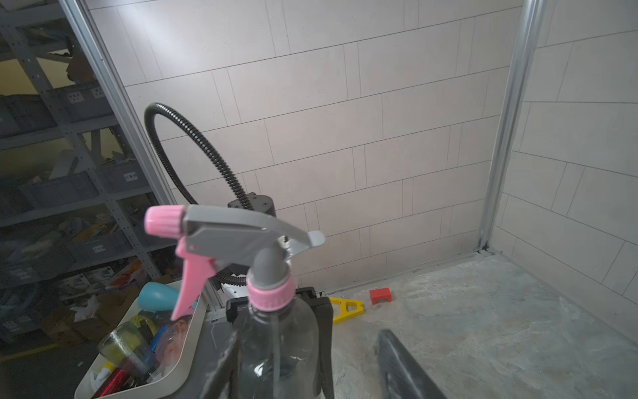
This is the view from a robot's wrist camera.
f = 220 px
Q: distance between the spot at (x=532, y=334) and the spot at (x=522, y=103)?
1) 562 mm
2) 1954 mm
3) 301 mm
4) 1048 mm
1
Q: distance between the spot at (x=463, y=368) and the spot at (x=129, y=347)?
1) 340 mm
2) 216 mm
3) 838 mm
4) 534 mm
3
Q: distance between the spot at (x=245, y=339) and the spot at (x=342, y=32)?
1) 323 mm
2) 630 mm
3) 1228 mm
2
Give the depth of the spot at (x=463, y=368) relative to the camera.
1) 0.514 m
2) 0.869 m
1
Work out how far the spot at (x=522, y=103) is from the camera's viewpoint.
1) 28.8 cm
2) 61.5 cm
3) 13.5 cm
2
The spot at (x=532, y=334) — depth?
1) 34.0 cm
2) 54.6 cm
2
